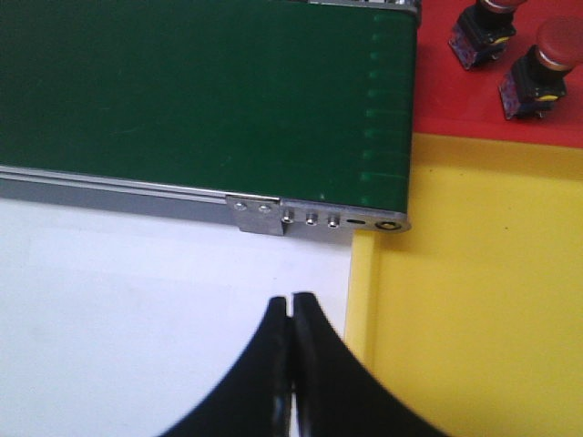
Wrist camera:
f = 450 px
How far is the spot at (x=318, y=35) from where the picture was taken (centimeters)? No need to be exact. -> Looks like 31 cm.
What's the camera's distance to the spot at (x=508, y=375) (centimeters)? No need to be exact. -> 29 cm from the camera.
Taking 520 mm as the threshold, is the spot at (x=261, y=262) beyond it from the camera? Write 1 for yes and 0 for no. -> 0
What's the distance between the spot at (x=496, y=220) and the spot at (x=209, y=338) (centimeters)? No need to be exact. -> It's about 22 cm.
